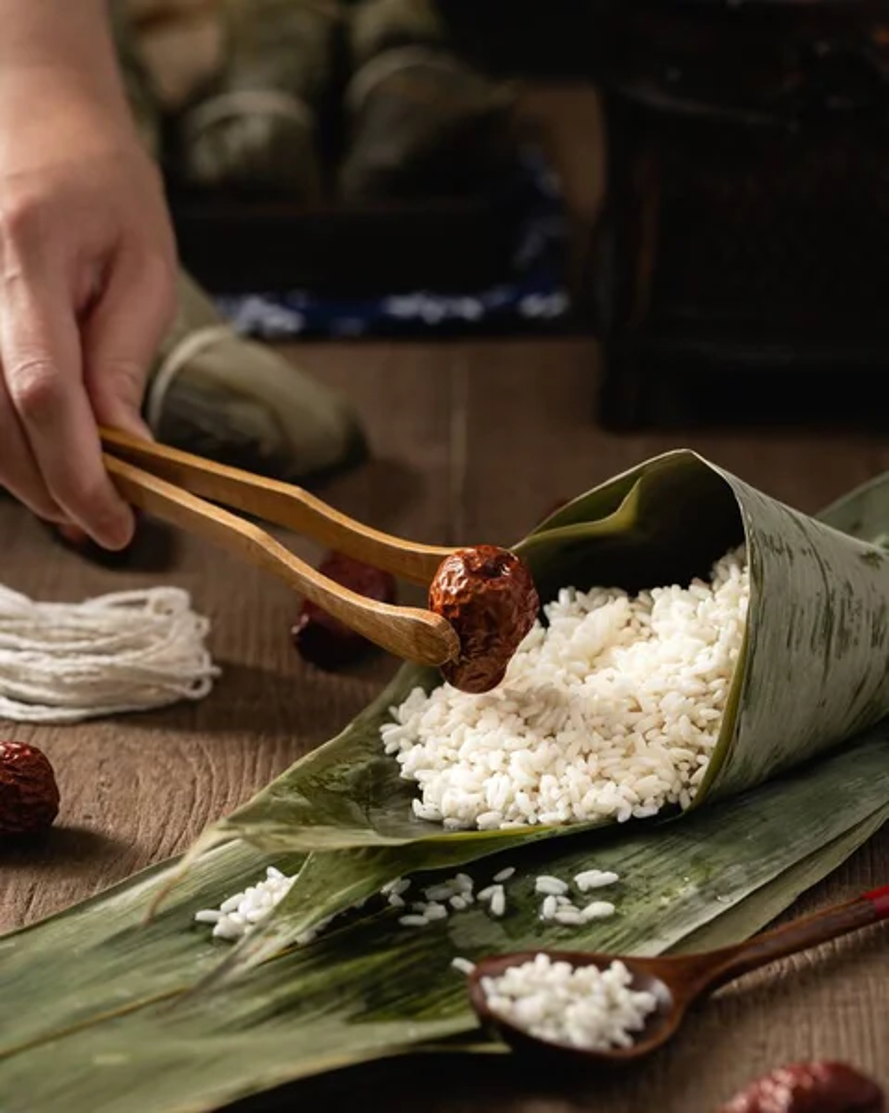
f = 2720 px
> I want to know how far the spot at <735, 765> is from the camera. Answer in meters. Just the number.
0.583
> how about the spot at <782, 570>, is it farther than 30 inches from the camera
No
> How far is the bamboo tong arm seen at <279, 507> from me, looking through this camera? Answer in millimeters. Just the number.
639
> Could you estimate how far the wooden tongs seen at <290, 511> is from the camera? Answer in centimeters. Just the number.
63.7
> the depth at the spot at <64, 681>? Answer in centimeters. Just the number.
66.4
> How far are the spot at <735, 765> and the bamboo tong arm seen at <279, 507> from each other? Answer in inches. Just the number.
5.1
